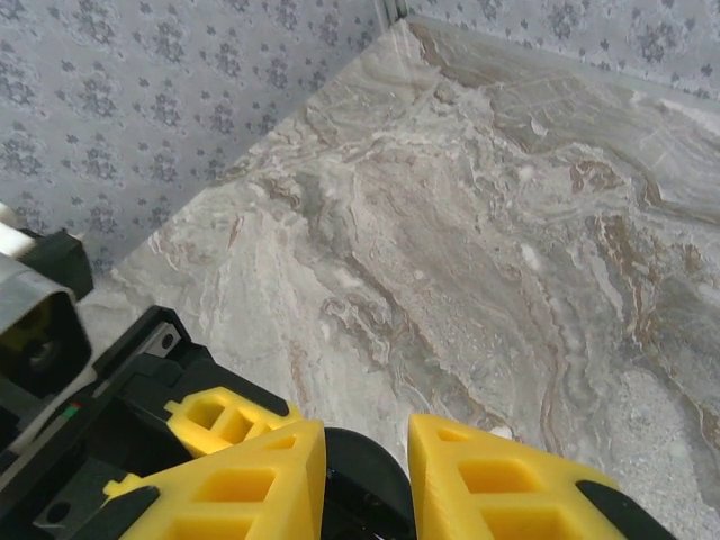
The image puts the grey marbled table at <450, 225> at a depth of 492 millimeters.
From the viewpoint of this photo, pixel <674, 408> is 343 millimeters away.
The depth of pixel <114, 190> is 624 millimeters.
